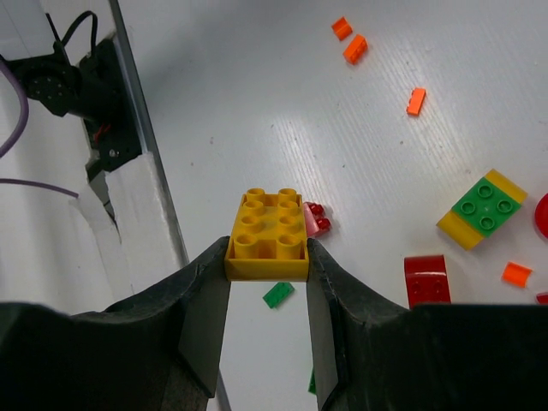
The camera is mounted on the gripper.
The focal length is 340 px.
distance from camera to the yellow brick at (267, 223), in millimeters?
149 millimeters
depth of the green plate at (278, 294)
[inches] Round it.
14 inches
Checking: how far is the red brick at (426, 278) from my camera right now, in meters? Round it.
0.27 meters
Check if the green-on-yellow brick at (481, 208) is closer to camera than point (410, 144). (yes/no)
Yes
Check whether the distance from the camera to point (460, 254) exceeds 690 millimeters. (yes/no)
No
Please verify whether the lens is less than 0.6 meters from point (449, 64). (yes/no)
Yes
